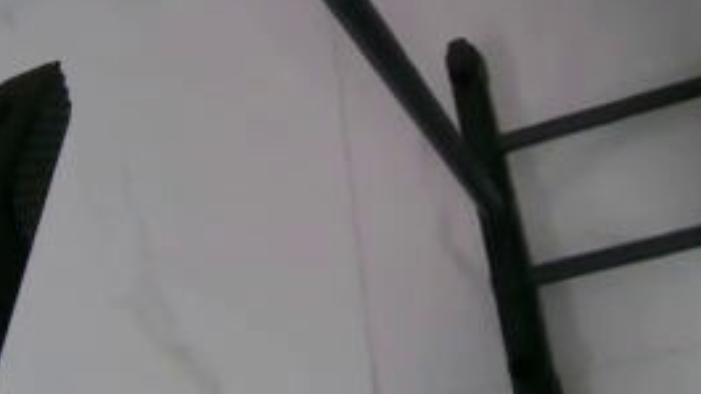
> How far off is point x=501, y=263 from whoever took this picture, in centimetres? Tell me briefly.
It's 82.0cm away.
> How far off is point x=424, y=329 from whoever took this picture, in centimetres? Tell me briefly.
It's 85.7cm away.
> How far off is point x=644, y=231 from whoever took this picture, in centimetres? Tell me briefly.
It's 81.1cm away.
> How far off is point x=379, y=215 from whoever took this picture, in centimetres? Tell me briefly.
It's 92.2cm away.
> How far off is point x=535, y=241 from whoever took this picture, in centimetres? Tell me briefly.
It's 84.8cm away.
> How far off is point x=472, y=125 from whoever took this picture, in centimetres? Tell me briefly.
It's 89.8cm away.
